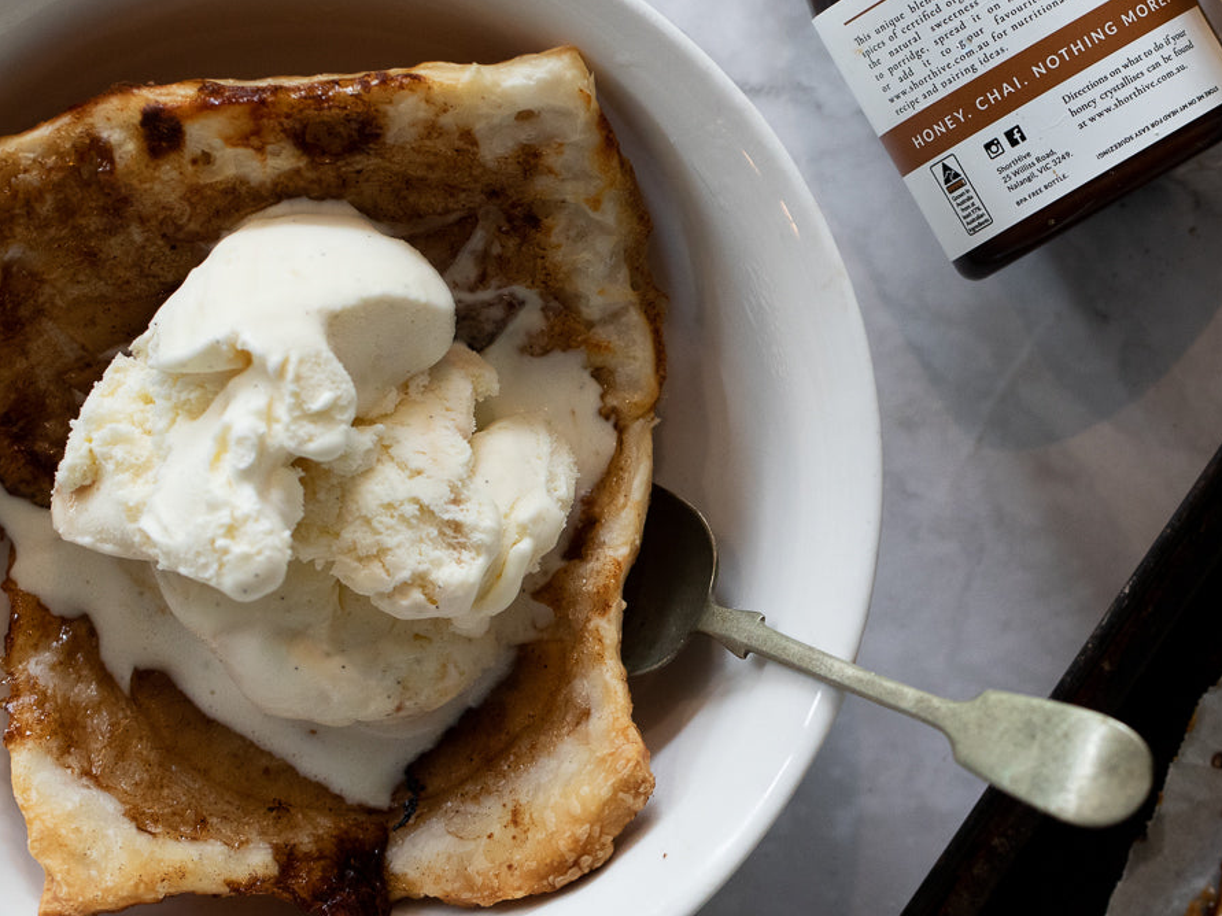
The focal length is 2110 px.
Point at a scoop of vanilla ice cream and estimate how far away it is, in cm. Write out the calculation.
Position in the image: (333, 469)
Edges: (140, 338), (547, 617)
Size in the image = sqrt((547 - 140)**2 + (617 - 338)**2) = 493 px
Actual size ~ 7.8 cm
Distance = focal length * actual size / size in the image = 2110 * 7.8 / 493 = 33.4 cm
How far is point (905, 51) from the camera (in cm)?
35.9
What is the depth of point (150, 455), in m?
0.328
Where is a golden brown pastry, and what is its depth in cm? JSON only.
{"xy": [100, 287], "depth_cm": 35.0}
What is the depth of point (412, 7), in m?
0.351
